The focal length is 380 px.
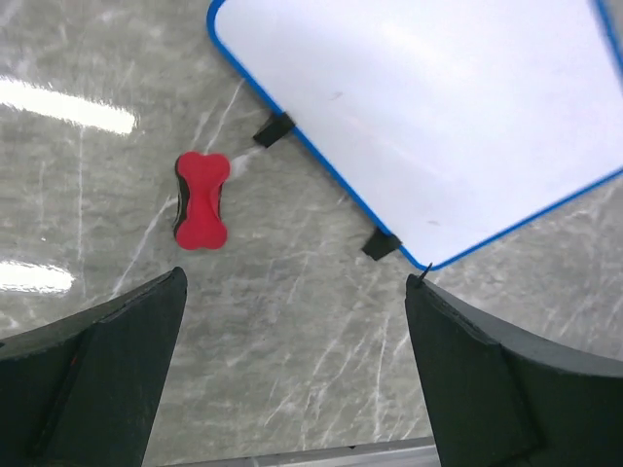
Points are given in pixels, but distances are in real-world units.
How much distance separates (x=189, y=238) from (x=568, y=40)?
0.297 m

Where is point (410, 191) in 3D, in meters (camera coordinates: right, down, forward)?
(0.087, -0.039, 0.331)

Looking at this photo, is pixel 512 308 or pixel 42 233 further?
pixel 512 308

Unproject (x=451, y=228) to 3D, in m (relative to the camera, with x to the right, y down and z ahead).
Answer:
(0.131, -0.007, 0.353)

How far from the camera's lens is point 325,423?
38.9 cm

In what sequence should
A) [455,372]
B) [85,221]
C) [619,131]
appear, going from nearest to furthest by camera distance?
[455,372], [85,221], [619,131]

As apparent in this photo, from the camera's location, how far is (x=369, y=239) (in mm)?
376

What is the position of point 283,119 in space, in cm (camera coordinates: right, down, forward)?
(-2.0, -8.7, 28.3)

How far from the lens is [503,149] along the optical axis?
308 millimetres

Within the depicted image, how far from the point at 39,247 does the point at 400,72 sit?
276 millimetres

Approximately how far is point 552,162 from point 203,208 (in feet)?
0.925

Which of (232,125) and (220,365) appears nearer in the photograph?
(232,125)

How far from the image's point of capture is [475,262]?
0.452 m

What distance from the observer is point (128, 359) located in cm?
10.4

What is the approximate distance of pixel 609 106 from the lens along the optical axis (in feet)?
0.920

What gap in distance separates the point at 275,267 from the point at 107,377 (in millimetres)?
245

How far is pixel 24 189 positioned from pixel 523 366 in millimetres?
296

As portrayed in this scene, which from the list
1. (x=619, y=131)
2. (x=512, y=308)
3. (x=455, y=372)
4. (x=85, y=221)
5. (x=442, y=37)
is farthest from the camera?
(x=512, y=308)

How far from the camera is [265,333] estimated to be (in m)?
0.343

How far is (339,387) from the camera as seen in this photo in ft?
1.277

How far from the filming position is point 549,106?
285 mm

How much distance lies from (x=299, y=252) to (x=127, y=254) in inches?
5.58

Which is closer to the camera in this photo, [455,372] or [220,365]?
[455,372]
